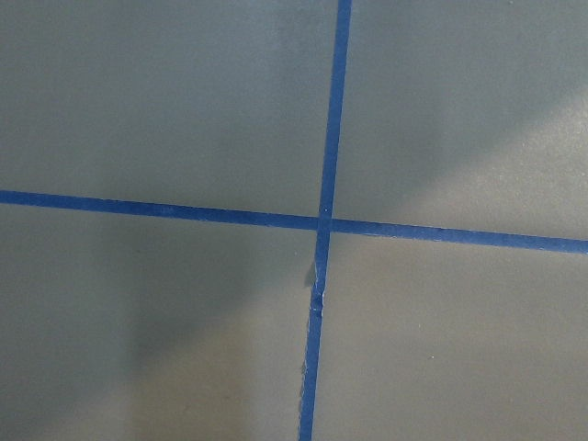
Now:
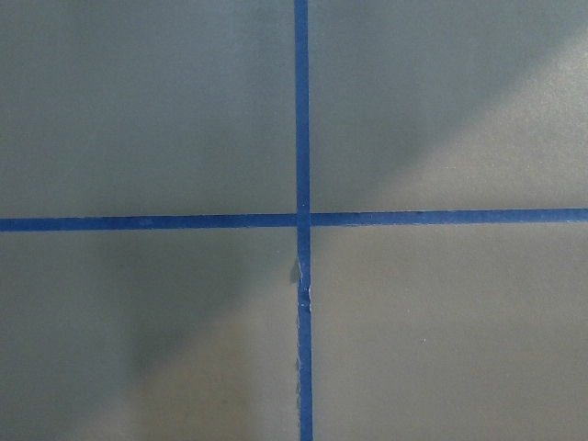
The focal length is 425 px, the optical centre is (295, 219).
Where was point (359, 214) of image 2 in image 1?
[381, 224]
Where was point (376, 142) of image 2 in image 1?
[405, 155]
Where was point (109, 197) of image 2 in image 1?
[133, 182]
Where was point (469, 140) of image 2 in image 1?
[498, 162]
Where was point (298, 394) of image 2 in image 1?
[300, 397]
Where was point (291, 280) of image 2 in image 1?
[306, 283]
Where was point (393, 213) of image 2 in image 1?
[415, 227]
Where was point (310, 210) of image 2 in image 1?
[333, 216]
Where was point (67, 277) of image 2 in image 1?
[82, 256]
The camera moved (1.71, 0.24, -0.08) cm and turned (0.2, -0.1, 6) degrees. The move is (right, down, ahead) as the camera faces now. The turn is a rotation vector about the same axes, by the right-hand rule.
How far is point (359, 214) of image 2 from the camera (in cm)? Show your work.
Match in image 1: (381, 224)
Lens distortion: small
With the camera's turn undone = (381, 224) rotated by (-0.2, 0.1, -6) degrees = (382, 216)
Parallax in x = 382 − 359 = 23 px
Pixels from centre = 382 − 295 = 87 px
Depth = (focal length × move right − pixels from centre × move ahead) / parallax = (425 × 1.71 − 87 × (-0.08)) / 23 = (726.75 − (-6.96)) / 23 = 733.71 / 23 = 31.9 cm
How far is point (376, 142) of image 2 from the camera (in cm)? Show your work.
Match in image 1: (405, 155)
Lens distortion: small
With the camera's turn undone = (405, 155) rotated by (-0.2, 0.1, -6) degrees = (399, 145)
Parallax in x = 399 − 376 = 23 px
Pixels from centre = 399 − 295 = 104 px
Depth = (focal length × move right − pixels from centre × move ahead) / parallax = (425 × 1.71 − 104 × (-0.08)) / 23 = (726.75 − (-8.32)) / 23 = 735.07 / 23 = 32.0 cm
